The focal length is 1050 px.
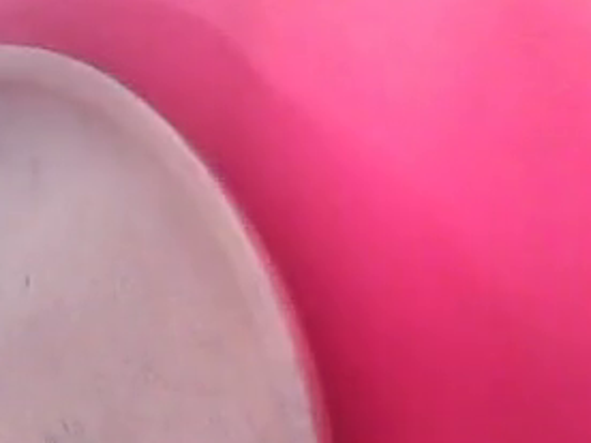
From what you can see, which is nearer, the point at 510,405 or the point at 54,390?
the point at 510,405

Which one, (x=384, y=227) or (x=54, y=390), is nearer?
(x=384, y=227)

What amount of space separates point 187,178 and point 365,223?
0.03 m

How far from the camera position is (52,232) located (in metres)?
0.15

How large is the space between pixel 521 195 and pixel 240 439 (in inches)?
1.78

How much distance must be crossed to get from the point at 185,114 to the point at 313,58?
0.02 m

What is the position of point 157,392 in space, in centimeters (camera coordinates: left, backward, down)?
(1.8, -13.9, 2.3)

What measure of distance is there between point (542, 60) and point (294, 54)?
35 millimetres

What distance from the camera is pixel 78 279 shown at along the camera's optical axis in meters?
0.15

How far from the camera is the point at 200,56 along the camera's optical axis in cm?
15.1

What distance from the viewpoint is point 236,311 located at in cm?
13.2

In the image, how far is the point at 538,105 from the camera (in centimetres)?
12.1

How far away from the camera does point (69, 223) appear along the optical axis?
0.498 ft

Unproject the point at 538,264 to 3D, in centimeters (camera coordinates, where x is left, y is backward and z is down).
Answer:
(-2.8, -11.9, 0.5)

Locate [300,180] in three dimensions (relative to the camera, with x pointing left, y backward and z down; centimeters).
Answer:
(-0.1, -13.9, -0.5)

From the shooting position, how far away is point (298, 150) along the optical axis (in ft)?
0.46

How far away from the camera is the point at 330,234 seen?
13.5cm

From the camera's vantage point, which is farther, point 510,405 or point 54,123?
point 54,123

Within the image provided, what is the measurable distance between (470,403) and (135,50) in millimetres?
74

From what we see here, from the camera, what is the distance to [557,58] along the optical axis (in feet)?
0.40

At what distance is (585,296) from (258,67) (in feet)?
0.18
